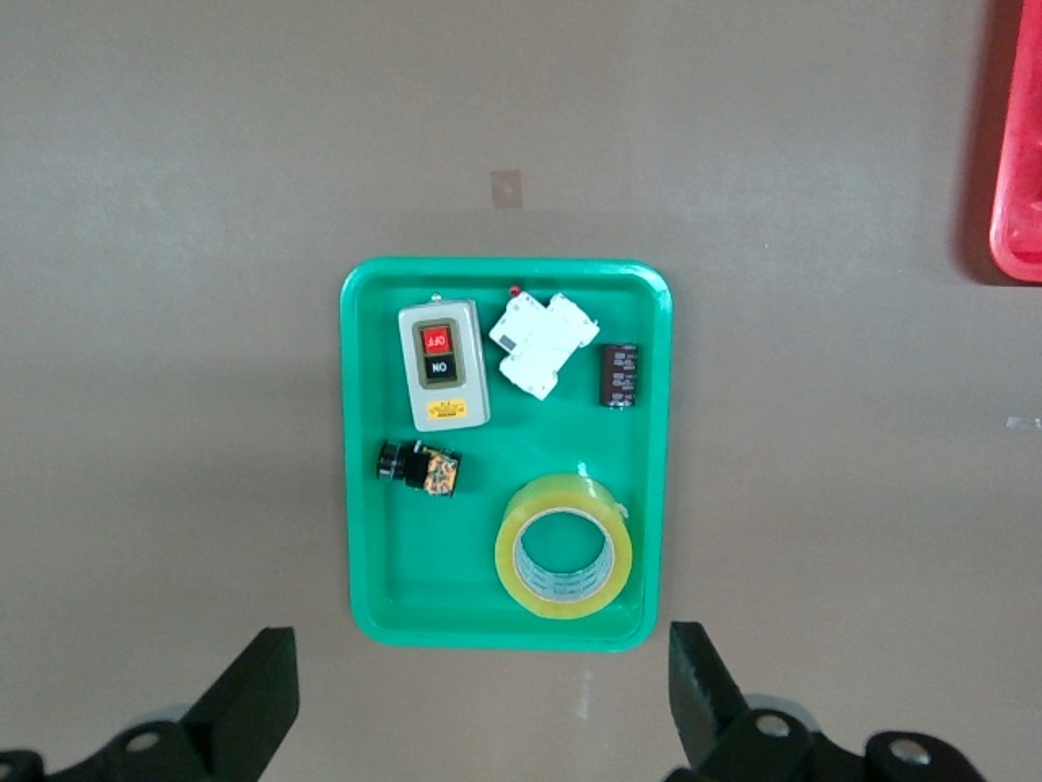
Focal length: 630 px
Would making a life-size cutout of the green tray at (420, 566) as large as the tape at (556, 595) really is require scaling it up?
no
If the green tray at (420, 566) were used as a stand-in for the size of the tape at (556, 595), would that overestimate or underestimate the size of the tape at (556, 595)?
overestimate
